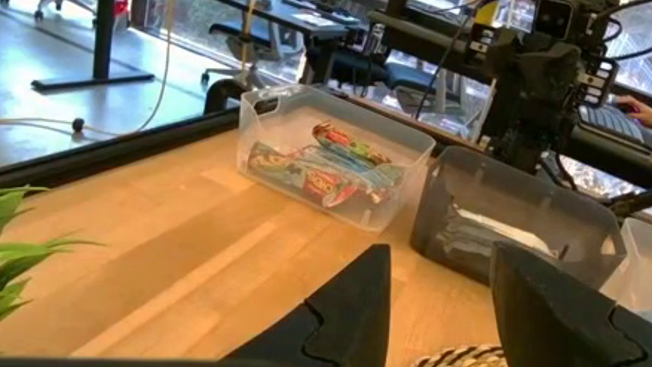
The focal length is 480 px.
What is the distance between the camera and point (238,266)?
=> approx. 38.5 cm
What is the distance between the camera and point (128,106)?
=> approx. 277.8 cm
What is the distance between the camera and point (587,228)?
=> approx. 50.8 cm
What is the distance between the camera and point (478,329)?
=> approx. 38.8 cm
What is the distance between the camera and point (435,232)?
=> approx. 45.8 cm
